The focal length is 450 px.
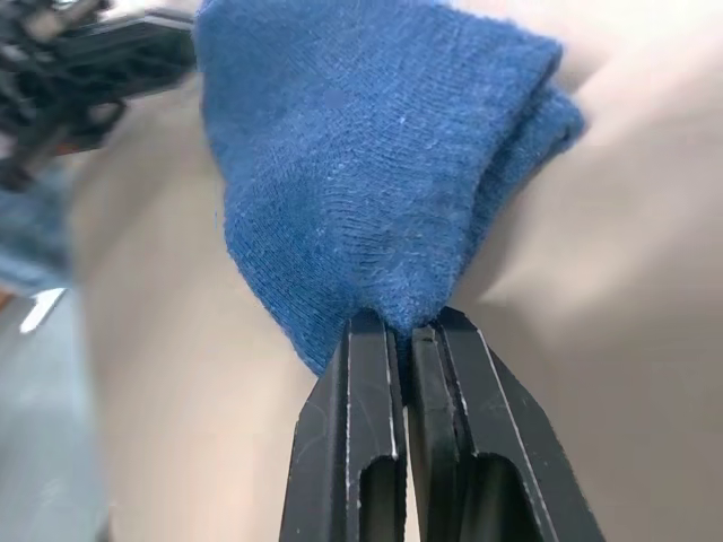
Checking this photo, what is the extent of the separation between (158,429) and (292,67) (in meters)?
0.124

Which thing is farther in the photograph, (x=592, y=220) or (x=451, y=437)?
(x=592, y=220)

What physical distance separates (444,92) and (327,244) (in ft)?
0.146

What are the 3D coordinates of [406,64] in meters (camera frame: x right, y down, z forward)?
(0.013, -0.052, 0.111)

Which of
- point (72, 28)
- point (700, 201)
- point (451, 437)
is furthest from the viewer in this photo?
point (72, 28)

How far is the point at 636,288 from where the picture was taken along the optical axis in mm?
88

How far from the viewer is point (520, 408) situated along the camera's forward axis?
2.51 inches

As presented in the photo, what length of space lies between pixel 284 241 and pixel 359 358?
4.8 cm

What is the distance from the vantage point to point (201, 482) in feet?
0.422

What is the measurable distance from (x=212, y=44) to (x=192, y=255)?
0.075 meters

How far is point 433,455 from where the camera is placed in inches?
2.38

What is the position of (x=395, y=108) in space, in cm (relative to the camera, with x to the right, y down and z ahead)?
(1.0, -3.9, 10.8)

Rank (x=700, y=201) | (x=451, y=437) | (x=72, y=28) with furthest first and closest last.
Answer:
(x=72, y=28), (x=700, y=201), (x=451, y=437)

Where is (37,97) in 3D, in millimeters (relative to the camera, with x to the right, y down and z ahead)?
(-134, -74, 187)

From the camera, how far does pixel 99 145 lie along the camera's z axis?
0.215m

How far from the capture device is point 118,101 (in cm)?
20.1

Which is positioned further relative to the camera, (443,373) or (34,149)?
(34,149)

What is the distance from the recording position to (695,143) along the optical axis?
90mm

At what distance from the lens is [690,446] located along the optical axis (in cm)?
7.6

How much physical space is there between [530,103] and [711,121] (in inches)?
1.40

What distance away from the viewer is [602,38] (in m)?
0.104

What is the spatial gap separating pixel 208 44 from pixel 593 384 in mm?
157

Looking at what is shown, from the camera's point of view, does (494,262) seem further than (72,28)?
No
